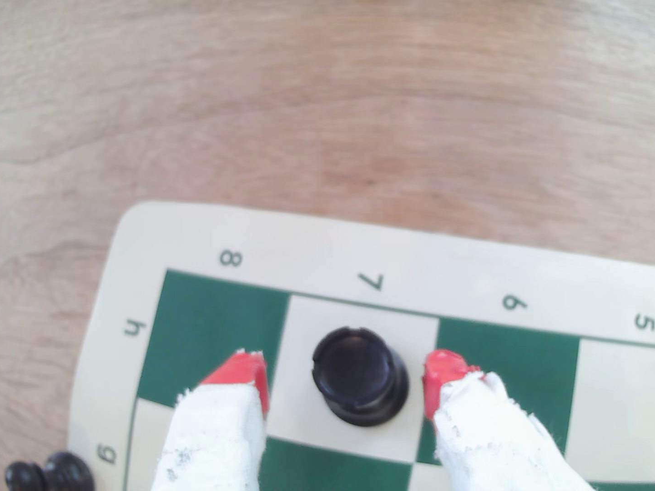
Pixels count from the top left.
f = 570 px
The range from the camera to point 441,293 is 14 centimeters.
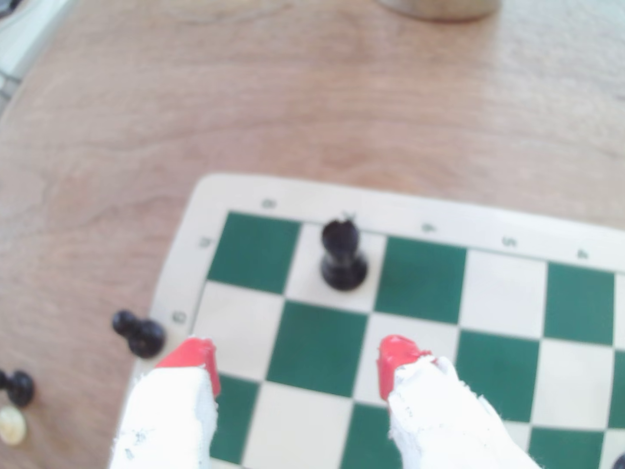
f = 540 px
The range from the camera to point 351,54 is 29 centimeters.
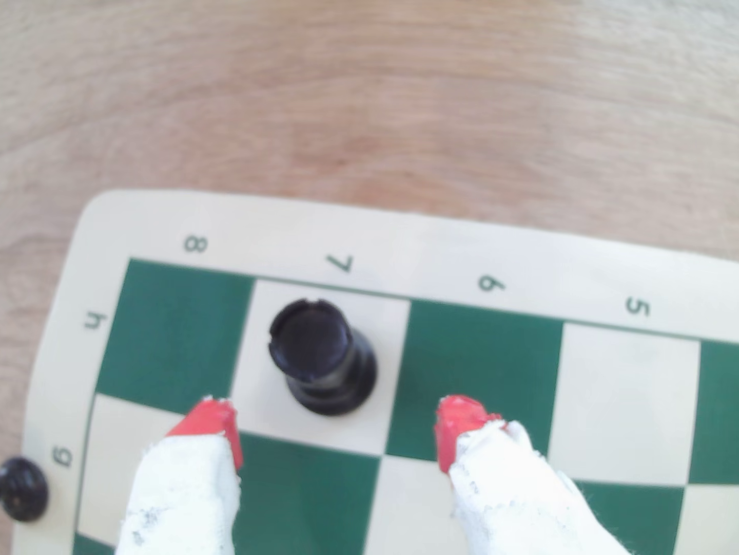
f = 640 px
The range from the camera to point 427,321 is 15 centimeters.
